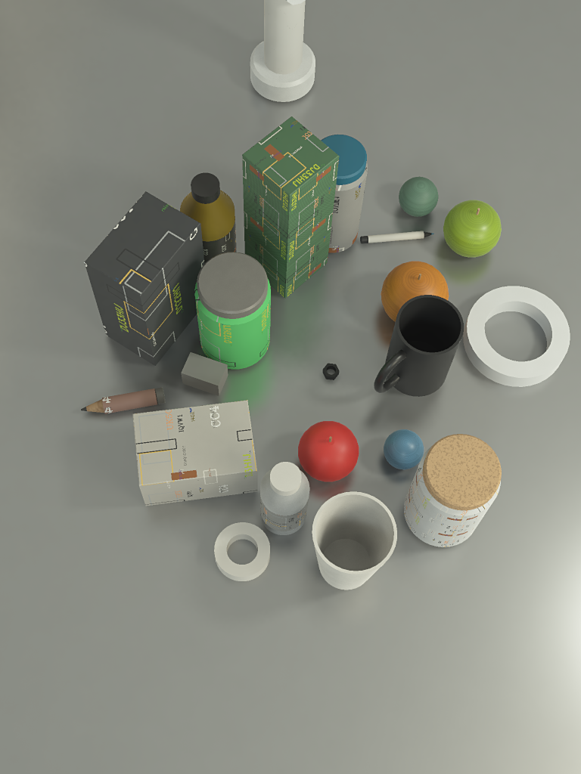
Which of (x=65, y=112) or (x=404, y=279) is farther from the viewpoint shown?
(x=65, y=112)

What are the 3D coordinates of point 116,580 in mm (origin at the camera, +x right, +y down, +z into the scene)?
(-177, 197, 1065)

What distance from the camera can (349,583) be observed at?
1.023m

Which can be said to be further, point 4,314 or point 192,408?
point 4,314

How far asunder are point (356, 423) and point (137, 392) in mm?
241

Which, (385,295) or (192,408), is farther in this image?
(385,295)

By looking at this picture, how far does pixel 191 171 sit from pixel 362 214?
21.5 centimetres

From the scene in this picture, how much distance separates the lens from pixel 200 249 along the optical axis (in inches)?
42.92

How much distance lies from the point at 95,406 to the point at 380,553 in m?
0.347

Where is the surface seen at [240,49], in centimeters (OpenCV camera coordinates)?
(-6.4, -43.7, 135.2)

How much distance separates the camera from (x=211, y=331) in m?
1.090

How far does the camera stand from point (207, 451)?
1.052 metres

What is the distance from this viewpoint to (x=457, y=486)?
0.973 meters

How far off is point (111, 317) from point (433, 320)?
346 mm

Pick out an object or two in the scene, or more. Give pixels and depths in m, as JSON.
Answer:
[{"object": "bottle", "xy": [284, 499], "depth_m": 1.004}, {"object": "marker", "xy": [128, 401], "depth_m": 1.127}]

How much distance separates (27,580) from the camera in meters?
1.063

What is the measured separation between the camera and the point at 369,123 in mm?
1309

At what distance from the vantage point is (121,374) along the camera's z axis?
1159 millimetres
